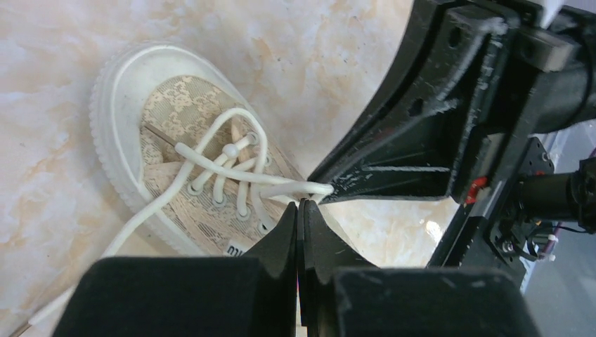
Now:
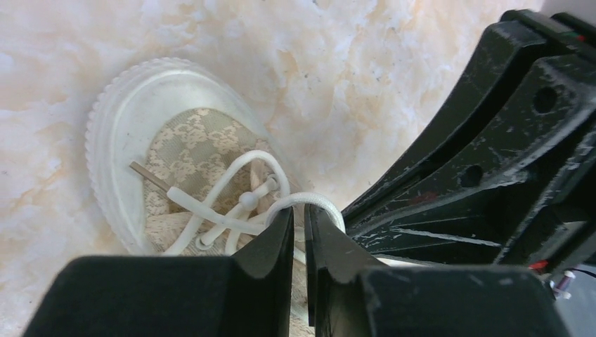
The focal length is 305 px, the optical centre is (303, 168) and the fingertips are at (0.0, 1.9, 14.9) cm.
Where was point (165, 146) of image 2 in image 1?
[157, 107]
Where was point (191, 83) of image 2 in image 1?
[175, 56]
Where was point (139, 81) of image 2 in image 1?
[132, 55]
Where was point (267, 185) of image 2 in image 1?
[247, 139]
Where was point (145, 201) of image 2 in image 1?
[142, 152]
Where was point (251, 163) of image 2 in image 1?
[232, 120]
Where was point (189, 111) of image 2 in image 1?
[175, 78]
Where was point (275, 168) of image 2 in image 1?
[254, 126]
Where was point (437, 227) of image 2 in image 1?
[399, 162]
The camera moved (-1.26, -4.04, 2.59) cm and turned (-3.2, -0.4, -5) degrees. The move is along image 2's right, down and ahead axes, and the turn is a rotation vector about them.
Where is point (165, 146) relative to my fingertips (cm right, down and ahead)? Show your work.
Same point in image 1: (157, 107)
Lens distortion: small
With the camera's turn undone = (157, 107) rotated by (3.2, 0.4, 5) degrees = (164, 77)
Parallax in y = 77 - 146 = -69 px
Pixels from centre = 77 - 168 = -91 px
Depth = (focal length * move down - pixels from centre * move ahead) / parallax = (305 * (-4.04) - (-91) * 2.59) / (-69) = (-1232.2 - (-235.69)) / (-69) = -996.51 / (-69) = 14.4 cm
Right of the camera = (x - centre x) * depth / focal length = (165 - 303) * 14.4 / 305 = -6.5 cm
Down from the camera = (y - centre y) * depth / focal length = (146 - 168) * 14.4 / 305 = -1.0 cm
From the fingertips = (right, down, depth) - fingertips = (-6.5, -1.0, 14.4) - (0.0, 1.9, 14.9) = (-6.5, -2.9, -0.5) cm
Between the fingers? no
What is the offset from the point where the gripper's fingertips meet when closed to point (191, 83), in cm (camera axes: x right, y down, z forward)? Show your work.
Same point in image 1: (175, 56)
Lens distortion: small
With the camera's turn undone = (175, 56) rotated by (3.2, 0.4, 5) degrees = (186, 26)
Parallax in y = 26 - 83 = -57 px
Pixels from centre = 26 - 168 = -142 px
Depth = (focal length * move down - pixels from centre * move ahead) / parallax = (305 * (-4.04) - (-142) * 2.59) / (-57) = (-1232.2 - (-367.78)) / (-57) = -864.42 / (-57) = 15.2 cm
Right of the camera = (x - centre x) * depth / focal length = (191 - 303) * 15.2 / 305 = -5.6 cm
Down from the camera = (y - centre y) * depth / focal length = (83 - 168) * 15.2 / 305 = -4.2 cm
From the fingertips = (right, down, depth) - fingertips = (-5.6, -4.2, 15.2) - (0.0, 1.9, 14.9) = (-5.6, -6.1, 0.3) cm
Between the fingers? no
